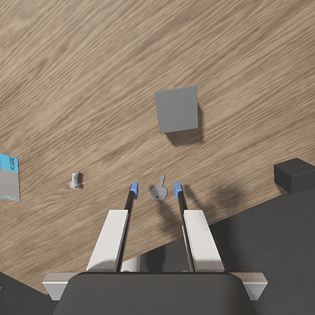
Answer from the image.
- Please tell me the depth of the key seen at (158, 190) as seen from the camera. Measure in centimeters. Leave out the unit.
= 24.0
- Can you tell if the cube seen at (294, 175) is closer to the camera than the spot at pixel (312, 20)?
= no
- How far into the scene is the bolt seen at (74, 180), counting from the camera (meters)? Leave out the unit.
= 0.221
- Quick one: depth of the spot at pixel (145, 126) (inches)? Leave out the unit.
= 7.8
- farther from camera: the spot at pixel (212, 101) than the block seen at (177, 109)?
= yes
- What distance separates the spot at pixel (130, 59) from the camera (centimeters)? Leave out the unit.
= 16.5
